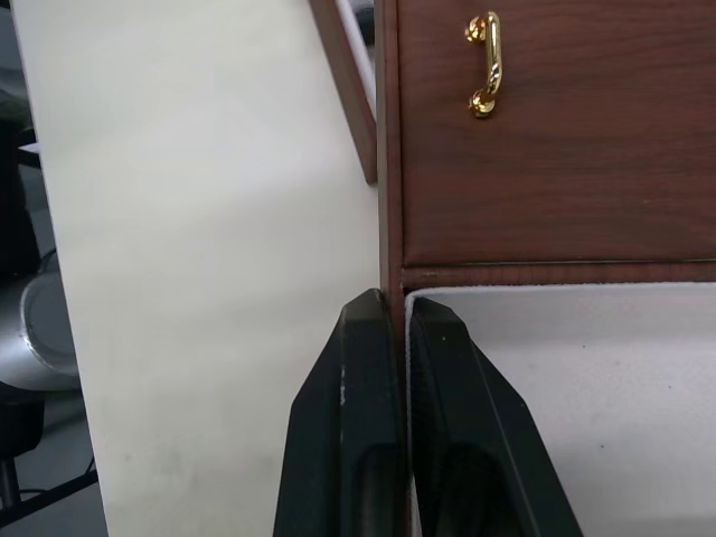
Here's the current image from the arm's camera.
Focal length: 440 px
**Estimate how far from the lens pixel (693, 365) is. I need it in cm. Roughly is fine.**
11

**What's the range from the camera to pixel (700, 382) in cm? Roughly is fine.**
11

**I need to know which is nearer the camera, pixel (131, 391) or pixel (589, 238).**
pixel (589, 238)

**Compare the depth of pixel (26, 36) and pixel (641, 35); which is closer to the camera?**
pixel (641, 35)

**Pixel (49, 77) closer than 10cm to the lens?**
No

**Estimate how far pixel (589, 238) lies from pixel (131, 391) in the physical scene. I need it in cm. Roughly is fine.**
19

